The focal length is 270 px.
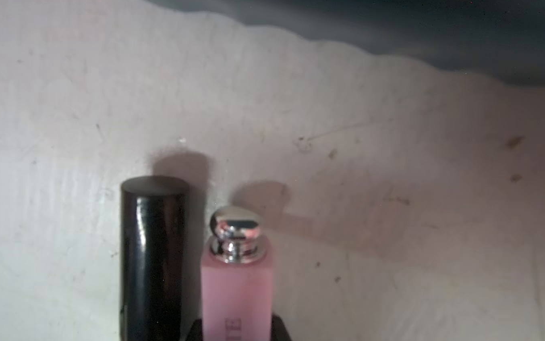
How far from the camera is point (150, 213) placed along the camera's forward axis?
0.244ft

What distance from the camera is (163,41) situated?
8.0 cm

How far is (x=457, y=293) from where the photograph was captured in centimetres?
9.2

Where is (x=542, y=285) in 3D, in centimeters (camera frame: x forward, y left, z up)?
(8.9, -8.0, -3.2)

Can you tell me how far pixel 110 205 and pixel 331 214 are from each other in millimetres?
76

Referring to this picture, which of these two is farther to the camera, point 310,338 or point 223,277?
point 310,338

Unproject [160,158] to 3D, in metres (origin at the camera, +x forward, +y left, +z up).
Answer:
(0.087, 0.038, 0.004)

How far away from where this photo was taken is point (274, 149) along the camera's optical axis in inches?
3.34

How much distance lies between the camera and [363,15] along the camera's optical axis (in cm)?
7.8

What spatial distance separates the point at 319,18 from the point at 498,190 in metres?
0.068

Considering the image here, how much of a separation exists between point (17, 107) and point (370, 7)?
0.116 m

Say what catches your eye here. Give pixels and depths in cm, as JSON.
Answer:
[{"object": "pink-to-blue lipstick", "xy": [238, 285], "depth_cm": 7.5}, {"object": "black lipstick tube", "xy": [151, 273], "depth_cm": 7.8}]

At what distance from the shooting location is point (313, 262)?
0.092 metres

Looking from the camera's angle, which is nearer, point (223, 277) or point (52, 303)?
point (223, 277)

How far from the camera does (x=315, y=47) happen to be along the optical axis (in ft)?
0.258

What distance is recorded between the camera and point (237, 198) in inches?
3.49

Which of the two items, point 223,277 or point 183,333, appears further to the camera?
point 183,333

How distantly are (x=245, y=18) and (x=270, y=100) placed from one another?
0.88 inches
